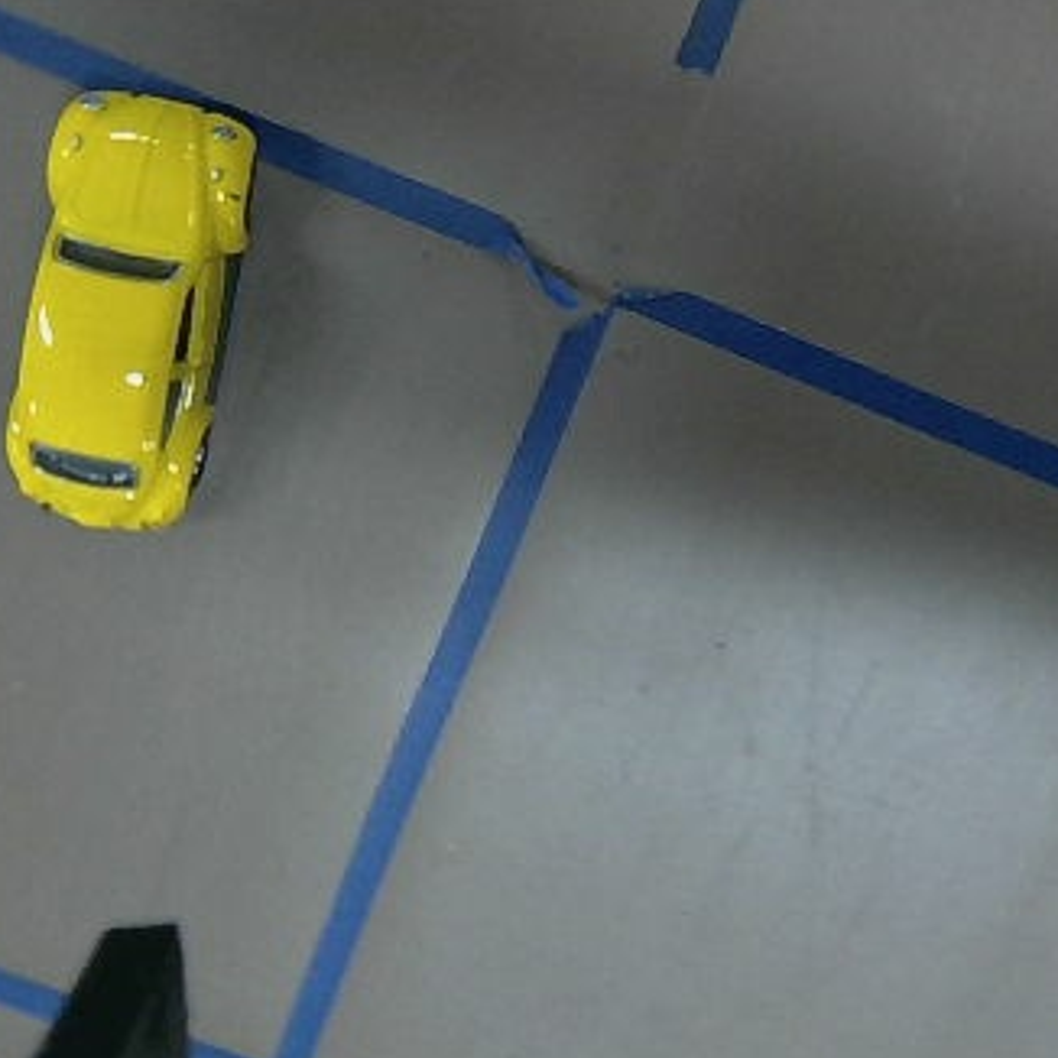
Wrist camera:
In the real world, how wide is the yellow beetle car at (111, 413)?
roughly 1.8 in

